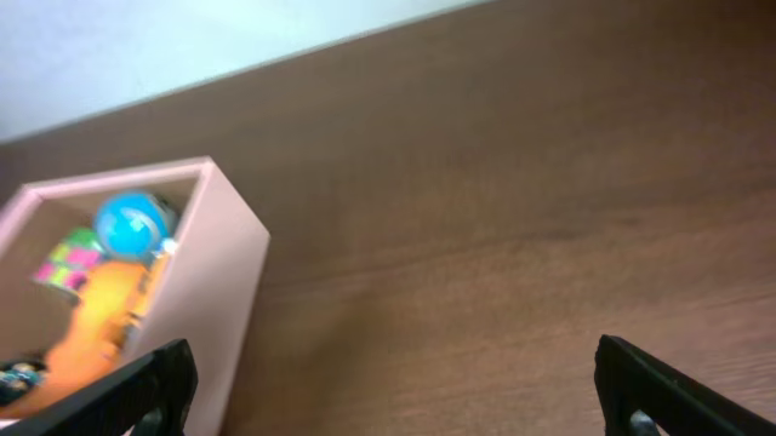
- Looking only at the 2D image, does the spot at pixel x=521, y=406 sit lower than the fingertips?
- Yes
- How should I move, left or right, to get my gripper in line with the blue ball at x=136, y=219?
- Left
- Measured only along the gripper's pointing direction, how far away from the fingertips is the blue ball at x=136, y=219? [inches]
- 8 inches
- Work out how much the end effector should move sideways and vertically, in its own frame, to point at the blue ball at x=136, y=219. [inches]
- 8 inches left; 2 inches down
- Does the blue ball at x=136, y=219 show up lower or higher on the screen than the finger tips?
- Higher
